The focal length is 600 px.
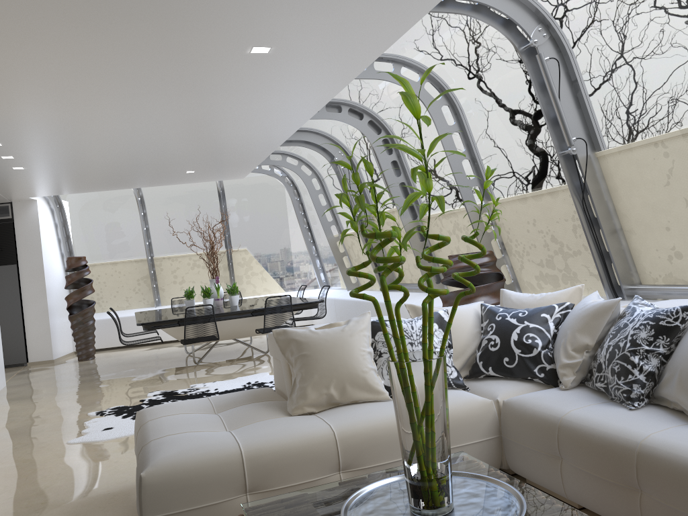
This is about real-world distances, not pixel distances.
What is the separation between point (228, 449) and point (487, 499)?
127 cm

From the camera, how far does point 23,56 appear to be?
4.08 metres

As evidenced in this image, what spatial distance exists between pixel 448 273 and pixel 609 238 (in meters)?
1.36

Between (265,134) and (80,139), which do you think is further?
(265,134)

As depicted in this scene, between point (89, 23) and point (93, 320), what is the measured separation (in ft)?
25.5

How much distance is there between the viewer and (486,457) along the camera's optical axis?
10.4 feet

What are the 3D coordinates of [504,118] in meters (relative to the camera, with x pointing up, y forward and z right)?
(1.31, 5.59, 1.50)

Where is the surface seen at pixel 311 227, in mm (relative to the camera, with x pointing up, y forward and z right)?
(621, 12099, -662)

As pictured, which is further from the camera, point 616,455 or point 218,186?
point 218,186

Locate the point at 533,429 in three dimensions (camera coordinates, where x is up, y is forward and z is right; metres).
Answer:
(-0.85, 2.94, 0.93)

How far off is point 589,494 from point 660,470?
0.46 m

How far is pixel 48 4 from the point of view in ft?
11.1

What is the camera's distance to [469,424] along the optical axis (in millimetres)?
3135

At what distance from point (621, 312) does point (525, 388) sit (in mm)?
693

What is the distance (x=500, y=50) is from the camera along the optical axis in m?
5.17

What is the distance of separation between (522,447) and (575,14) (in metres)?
3.16

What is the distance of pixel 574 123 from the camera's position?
466 cm

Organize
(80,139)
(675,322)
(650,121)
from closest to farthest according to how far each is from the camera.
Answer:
(675,322) → (650,121) → (80,139)

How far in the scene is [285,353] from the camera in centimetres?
351

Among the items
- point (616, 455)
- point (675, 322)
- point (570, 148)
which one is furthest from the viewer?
point (570, 148)

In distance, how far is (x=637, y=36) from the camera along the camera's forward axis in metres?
4.06

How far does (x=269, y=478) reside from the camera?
109 inches

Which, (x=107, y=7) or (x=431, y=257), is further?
(x=107, y=7)
